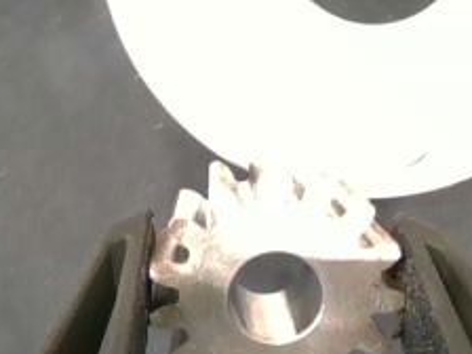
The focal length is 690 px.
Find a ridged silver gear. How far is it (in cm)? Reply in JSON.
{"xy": [277, 213], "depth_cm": 10.6}
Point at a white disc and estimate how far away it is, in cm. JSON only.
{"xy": [397, 104], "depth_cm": 17.8}
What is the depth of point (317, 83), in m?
0.178
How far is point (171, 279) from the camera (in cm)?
10.9
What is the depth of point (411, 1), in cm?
17.6
